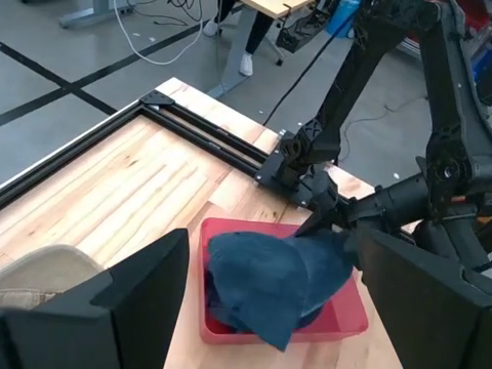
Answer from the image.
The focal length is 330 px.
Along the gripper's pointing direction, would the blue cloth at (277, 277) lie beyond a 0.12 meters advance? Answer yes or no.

Yes

